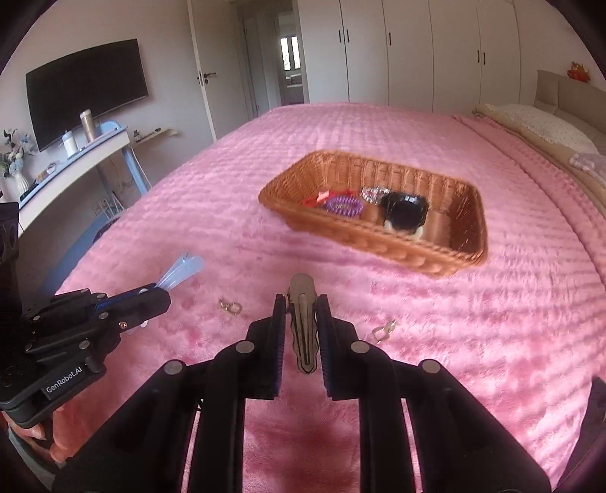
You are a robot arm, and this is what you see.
So how far away from us is the purple coil @ x=344, y=205 in this picture?
Answer: Around 31.2 cm
In this picture, how far from the camera is the wicker basket @ x=458, y=243?
Answer: Around 24.7 cm
How do the spot at x=268, y=58 and the spot at x=343, y=67 compare, which is closer to the camera?
Answer: The spot at x=343, y=67
How much farther from the camera is the spot at x=349, y=53 than the spot at x=111, y=284?
Answer: Around 114.6 cm
If I'm looking through this camera, how far away is the spot at x=452, y=181?
Answer: Around 29.7 cm
Does the spot at x=427, y=267 lie farther from the camera than the spot at x=408, y=120? Yes or no?
Answer: No
distance the purple coil @ x=344, y=205 and the wicker basket @ x=458, y=243
Answer: Around 16.3 cm
